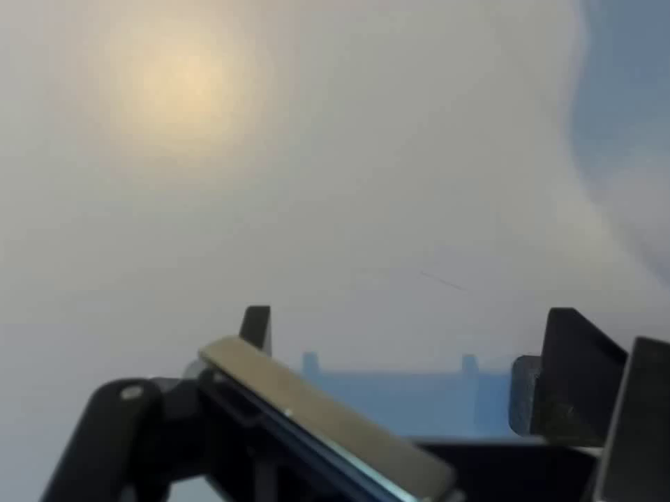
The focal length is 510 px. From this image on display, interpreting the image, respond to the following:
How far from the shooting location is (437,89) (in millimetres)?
319

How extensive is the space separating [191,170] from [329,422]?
0.813ft

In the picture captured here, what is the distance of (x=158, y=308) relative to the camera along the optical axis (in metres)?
0.31

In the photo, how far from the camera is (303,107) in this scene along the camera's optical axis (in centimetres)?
31.1

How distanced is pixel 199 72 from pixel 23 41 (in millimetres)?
100

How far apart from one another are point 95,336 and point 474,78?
0.930 ft

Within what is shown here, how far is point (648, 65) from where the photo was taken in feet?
1.09

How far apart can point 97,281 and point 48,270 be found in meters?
0.03

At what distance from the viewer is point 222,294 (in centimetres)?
31.7

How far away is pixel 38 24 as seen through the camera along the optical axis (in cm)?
28.7

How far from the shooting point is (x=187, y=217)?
0.31 meters

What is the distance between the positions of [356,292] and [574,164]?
161 millimetres

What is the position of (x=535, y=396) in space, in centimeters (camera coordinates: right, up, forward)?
(12.1, -8.8, 31.6)

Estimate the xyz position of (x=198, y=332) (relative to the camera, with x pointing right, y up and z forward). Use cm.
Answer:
(-8.6, -5.1, 31.7)

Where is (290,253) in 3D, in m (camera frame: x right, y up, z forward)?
(-0.028, -0.002, 0.319)

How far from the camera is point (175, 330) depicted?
1.034 feet

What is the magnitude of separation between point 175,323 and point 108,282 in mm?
48

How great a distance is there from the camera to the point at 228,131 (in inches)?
12.07
